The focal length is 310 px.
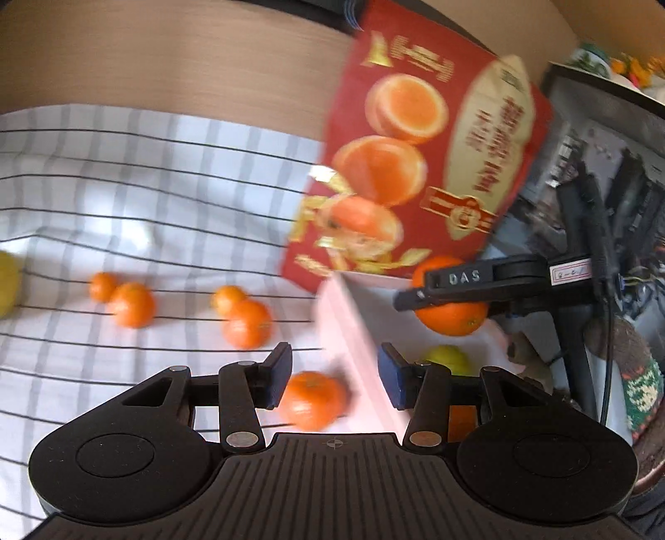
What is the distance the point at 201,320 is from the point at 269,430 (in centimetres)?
12.6

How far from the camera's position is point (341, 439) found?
0.06 m

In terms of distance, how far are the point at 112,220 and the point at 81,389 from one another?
163 mm

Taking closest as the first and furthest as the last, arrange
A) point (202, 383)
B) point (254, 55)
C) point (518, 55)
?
point (202, 383)
point (254, 55)
point (518, 55)

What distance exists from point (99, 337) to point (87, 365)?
0.03m

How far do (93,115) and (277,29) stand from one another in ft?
0.73

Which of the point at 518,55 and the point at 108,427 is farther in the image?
the point at 518,55

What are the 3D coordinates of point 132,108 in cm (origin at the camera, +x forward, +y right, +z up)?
(24.9, -21.6, 18.0)

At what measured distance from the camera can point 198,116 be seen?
28.5cm

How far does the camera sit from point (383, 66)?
0.820ft

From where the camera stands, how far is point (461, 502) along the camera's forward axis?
0.04 metres

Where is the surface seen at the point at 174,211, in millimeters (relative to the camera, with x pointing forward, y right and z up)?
(289, -164, 65)

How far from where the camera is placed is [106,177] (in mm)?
245

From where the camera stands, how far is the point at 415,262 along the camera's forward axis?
0.35 m

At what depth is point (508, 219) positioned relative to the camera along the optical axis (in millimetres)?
448

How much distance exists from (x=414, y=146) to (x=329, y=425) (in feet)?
0.89

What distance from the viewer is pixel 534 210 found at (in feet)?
1.31

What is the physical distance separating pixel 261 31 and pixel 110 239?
26.7 centimetres

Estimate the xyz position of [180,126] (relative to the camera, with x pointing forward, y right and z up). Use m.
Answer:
(0.282, -0.167, 0.162)

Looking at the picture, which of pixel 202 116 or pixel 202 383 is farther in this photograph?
pixel 202 116

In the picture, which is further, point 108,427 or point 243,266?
point 243,266

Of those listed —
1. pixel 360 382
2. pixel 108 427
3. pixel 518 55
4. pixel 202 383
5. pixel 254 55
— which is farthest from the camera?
pixel 518 55

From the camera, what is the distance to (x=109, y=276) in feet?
0.79
